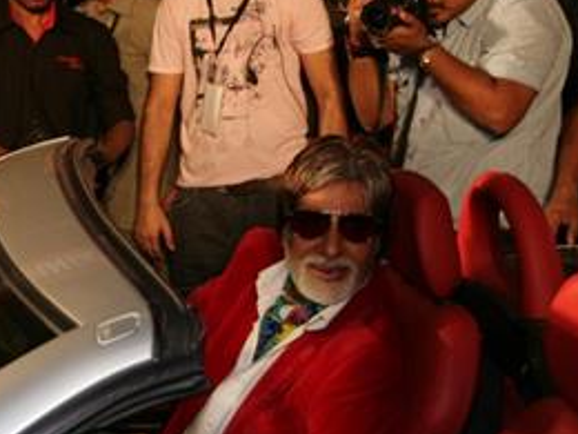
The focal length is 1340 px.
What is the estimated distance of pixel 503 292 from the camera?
2.79 metres

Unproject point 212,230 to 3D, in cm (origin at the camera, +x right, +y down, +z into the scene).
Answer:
(-24, 4, 425)

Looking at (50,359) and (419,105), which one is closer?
(50,359)

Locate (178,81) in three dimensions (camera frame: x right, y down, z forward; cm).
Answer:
(-35, -43, 427)

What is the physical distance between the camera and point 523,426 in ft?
7.56

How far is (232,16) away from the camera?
4139 millimetres

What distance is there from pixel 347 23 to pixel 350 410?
1947mm

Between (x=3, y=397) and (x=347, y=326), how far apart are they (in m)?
1.01

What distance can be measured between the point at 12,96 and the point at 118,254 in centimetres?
243

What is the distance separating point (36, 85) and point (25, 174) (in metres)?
1.96

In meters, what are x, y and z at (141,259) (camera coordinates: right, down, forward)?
(-0.20, 0.06, 1.83)

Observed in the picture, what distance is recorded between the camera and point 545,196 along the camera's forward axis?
413 cm

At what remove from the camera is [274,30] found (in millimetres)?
4137

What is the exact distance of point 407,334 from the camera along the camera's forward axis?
257 centimetres

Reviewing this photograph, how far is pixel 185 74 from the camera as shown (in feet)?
13.9

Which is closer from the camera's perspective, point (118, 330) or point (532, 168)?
point (118, 330)

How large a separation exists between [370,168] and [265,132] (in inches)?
61.7

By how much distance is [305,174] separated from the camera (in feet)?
8.62

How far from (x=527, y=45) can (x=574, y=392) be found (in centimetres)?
181

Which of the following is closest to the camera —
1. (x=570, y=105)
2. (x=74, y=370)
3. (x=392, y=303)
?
(x=74, y=370)

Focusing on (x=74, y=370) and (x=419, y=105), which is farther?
(x=419, y=105)

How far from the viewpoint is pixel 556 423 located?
7.33ft

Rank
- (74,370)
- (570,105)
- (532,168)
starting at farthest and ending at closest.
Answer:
(570,105)
(532,168)
(74,370)
